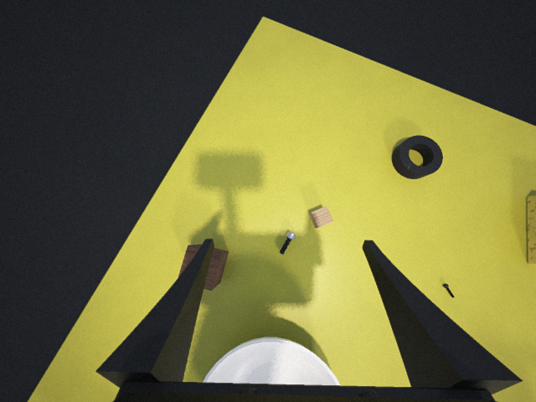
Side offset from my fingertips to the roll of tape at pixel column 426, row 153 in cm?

20.1 right

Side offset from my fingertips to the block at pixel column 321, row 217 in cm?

5.1 right

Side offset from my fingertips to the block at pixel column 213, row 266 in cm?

7.5 left

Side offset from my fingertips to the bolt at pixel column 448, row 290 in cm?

21.1 right

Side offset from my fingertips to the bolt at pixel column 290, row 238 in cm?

1.3 right

